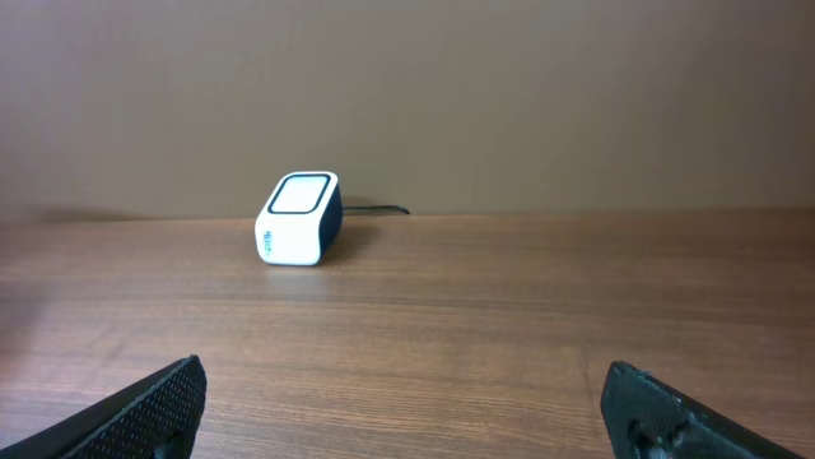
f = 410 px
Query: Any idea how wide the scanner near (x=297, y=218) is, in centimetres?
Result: 11.0
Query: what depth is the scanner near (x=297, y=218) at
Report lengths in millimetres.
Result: 515
